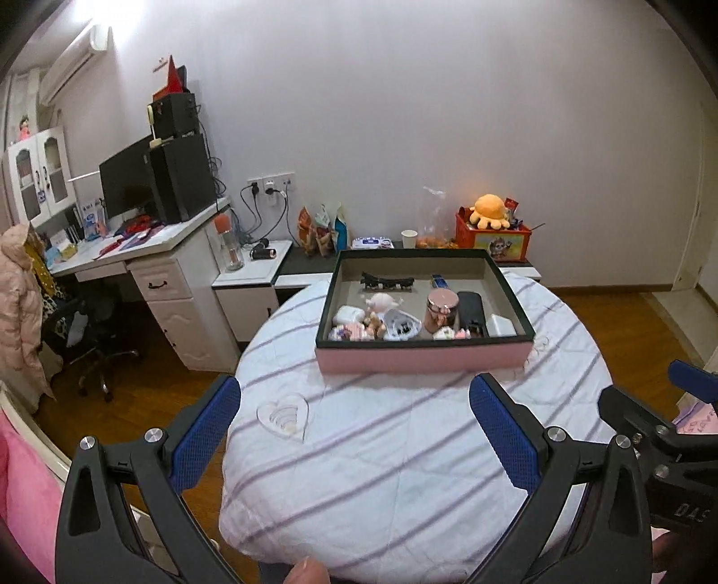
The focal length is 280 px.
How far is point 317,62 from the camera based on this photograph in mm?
838

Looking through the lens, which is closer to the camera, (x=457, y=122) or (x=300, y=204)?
(x=457, y=122)

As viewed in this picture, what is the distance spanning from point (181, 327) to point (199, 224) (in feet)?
1.441

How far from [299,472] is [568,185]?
1.599 m

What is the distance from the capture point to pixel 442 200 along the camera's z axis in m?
1.041

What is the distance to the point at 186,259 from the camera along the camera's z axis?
35.38 inches

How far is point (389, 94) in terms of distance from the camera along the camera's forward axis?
91.2 cm

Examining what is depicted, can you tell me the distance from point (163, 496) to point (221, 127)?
4.562 feet

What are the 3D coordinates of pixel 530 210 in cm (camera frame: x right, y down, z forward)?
(89.7, -42.7, 113.1)

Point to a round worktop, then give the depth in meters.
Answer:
(404, 449), 0.241 meters

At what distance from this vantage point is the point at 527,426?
6.5 cm

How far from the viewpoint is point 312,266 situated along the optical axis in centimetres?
116.5

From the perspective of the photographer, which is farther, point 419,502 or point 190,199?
point 190,199

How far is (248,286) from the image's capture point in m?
1.059

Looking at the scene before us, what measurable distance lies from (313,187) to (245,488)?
1.184 metres

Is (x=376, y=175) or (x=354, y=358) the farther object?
(x=376, y=175)

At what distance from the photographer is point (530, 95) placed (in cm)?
80.9

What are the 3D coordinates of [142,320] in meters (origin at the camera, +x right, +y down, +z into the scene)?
(-1.531, 0.178, 1.595)
